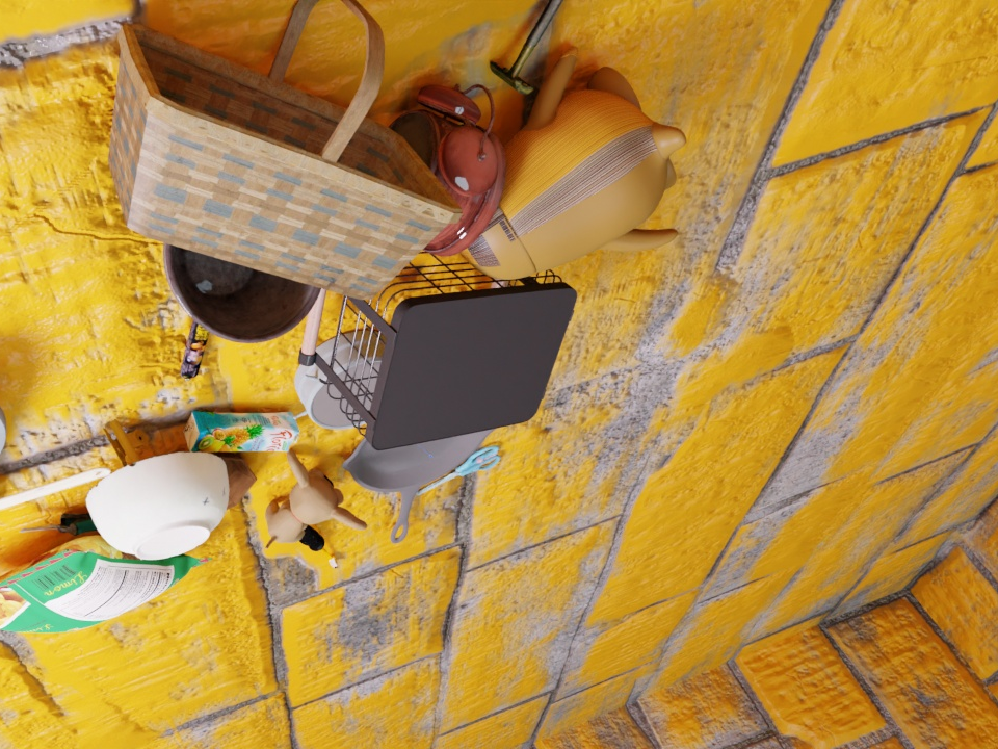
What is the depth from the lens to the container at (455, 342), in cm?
95.0
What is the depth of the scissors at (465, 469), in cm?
135.5
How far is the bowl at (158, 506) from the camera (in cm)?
102.5
